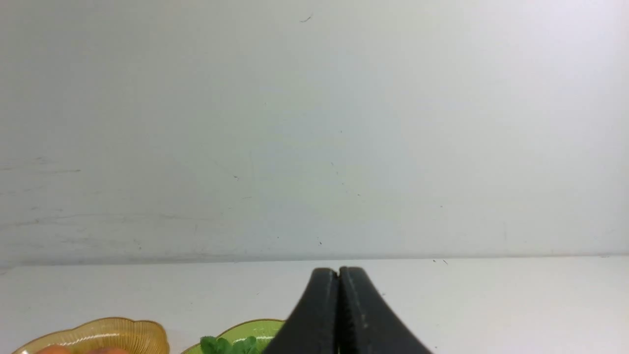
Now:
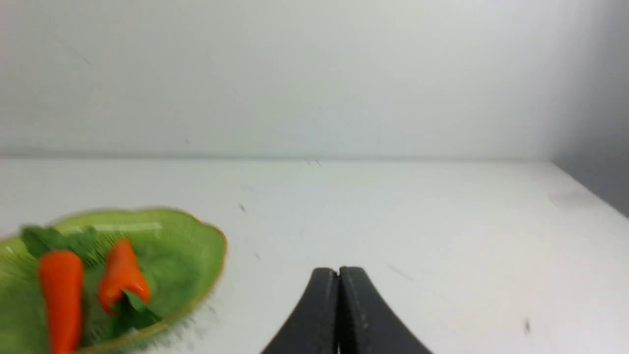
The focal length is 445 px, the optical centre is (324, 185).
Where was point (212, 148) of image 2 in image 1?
[337, 246]
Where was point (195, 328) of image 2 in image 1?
out of view
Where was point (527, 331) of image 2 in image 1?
out of view
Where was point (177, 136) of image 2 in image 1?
[306, 237]
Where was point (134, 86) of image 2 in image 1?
[271, 197]
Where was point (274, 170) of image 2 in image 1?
[396, 266]
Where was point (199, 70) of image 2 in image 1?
[325, 180]
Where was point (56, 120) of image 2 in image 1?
[210, 228]
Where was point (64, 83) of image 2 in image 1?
[217, 198]
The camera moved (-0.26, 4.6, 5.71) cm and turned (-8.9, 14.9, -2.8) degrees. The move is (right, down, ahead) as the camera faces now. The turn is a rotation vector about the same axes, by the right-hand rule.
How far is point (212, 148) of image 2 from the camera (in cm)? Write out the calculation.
In image 1: (337, 246)
Lens distortion: small
With the camera's turn undone = (337, 246) rotated by (8.9, -14.9, 2.8) degrees = (218, 175)
Disparity in y = 175 - 148 = 27 px
Pixels from centre = 175 - 185 = -10 px
Depth = (focal length · move down - pixels from centre · move ahead) / disparity = (445 · 4.6 - (-10) · 5.71) / 27 = (2047 - (-57.1)) / 27 = 2104.1 / 27 = 77.9 cm
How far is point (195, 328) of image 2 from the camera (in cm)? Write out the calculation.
In image 1: out of view, so can't triangulate
Depth ≈ 41.8 cm
